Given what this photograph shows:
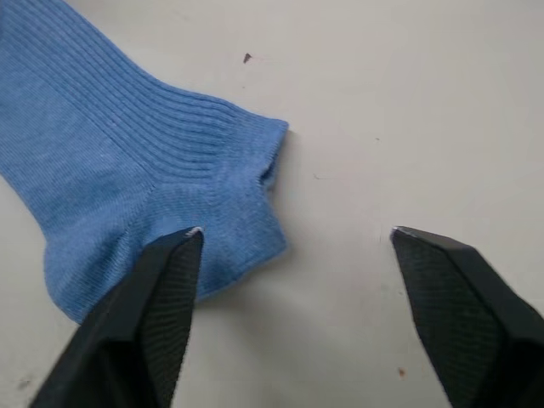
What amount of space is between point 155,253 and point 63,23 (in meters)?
0.147

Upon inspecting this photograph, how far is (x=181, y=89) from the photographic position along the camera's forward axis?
0.453ft

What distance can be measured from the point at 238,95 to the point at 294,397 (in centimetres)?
11.5

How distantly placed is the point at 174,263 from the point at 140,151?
0.241 ft

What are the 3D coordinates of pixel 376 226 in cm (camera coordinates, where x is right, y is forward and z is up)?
(3.6, 11.5, -0.9)

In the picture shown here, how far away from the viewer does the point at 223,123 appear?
13.0 cm

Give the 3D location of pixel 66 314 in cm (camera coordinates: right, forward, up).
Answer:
(-6.8, 10.9, -3.8)

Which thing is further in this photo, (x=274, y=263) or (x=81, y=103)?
(x=81, y=103)

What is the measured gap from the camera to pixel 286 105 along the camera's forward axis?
134 mm

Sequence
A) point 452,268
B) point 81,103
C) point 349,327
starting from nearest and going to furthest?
point 452,268, point 349,327, point 81,103

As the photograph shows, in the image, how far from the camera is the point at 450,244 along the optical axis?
0.259ft

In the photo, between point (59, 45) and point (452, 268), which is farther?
point (59, 45)

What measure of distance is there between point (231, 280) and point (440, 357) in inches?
2.48

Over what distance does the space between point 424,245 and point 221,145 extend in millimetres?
81

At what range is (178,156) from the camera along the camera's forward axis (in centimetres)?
13.1

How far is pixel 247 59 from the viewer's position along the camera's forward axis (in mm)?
144

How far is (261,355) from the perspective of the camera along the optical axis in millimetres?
107

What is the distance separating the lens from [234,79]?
143mm

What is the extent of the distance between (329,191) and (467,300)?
0.062 metres

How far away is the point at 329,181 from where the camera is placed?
0.122 m

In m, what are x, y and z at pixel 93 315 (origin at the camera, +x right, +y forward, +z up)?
(-0.034, 0.062, -0.022)

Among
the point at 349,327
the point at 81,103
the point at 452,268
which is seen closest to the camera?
the point at 452,268

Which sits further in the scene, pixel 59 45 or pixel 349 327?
pixel 59 45
